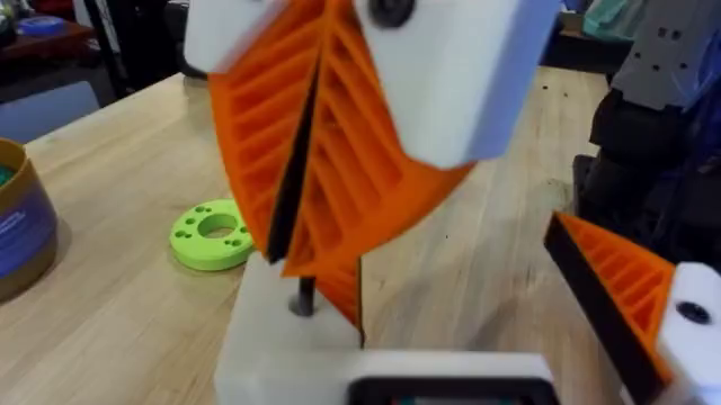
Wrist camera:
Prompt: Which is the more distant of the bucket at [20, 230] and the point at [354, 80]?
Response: bucket at [20, 230]

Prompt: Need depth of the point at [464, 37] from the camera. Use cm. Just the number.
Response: 8.4

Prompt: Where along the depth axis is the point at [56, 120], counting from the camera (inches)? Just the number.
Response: 52.4

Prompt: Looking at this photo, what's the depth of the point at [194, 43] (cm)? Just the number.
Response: 13.2

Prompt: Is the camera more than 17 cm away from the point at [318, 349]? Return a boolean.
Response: False

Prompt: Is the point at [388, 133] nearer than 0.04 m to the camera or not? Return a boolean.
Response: False

